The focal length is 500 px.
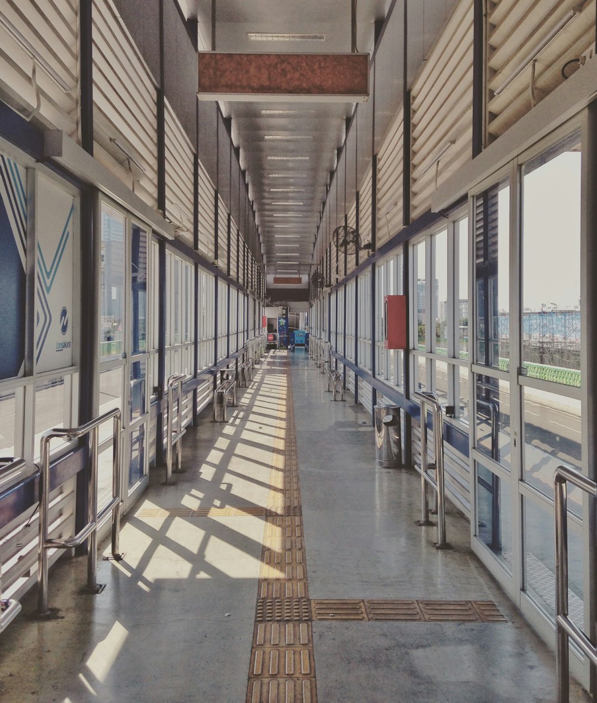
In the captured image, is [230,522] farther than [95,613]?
Yes

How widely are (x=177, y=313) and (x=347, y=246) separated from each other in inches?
177

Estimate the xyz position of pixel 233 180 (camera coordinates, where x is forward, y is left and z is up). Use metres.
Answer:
(11.20, 1.46, 3.83)

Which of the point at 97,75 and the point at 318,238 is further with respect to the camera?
the point at 318,238

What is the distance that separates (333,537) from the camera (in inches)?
139

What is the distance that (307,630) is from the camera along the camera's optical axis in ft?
7.82

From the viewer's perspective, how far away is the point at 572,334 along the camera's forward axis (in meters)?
2.23

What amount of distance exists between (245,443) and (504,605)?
4.25 meters

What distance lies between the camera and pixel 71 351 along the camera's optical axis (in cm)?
318

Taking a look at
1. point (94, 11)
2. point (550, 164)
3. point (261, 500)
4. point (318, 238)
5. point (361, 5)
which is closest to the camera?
point (550, 164)

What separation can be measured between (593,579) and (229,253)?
10.0 m

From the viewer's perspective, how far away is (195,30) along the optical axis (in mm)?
6578

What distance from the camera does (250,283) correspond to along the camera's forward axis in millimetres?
17484

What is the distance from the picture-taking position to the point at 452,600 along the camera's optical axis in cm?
269

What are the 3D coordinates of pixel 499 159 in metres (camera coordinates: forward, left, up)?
(2.64, -1.06, 1.01)

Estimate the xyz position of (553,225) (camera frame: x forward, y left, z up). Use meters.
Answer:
(2.51, -1.29, 0.64)

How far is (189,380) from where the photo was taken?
22.4 ft

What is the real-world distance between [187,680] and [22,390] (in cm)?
158

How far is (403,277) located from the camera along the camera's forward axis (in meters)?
5.47

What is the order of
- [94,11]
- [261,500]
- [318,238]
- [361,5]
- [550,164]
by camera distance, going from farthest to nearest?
[318,238] → [361,5] → [261,500] → [94,11] → [550,164]

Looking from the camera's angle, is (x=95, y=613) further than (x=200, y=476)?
No

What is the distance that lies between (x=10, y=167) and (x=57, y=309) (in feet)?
2.79

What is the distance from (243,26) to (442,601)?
6.92 m
